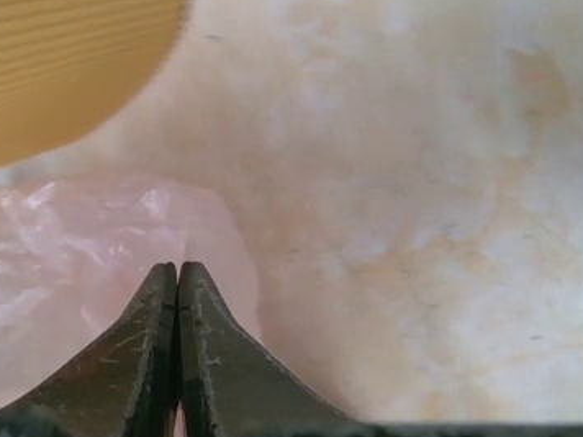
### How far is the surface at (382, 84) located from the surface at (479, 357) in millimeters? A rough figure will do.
approximately 85 mm

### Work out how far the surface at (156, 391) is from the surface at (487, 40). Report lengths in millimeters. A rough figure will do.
approximately 138 mm

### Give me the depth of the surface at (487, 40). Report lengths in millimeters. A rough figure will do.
approximately 185 mm

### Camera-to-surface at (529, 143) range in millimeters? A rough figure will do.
approximately 186 mm

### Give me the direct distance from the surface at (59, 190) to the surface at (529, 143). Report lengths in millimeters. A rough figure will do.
approximately 219 mm

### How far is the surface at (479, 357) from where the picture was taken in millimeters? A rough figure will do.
approximately 219 mm

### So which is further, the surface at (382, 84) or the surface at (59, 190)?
the surface at (59, 190)

